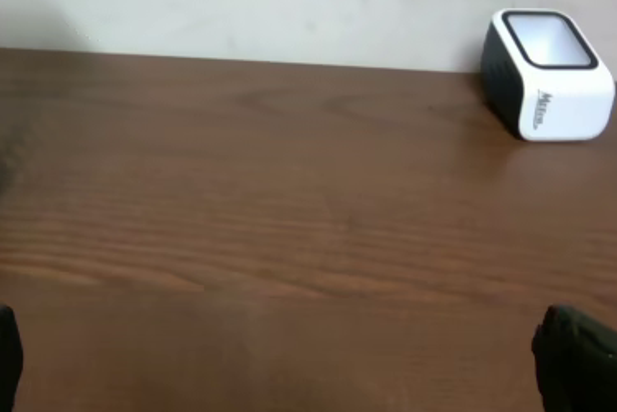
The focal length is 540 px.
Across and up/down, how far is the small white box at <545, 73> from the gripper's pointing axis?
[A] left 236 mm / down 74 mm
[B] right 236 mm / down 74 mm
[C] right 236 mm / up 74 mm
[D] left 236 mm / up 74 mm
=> B
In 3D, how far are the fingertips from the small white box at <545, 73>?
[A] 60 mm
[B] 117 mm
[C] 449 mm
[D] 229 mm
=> C
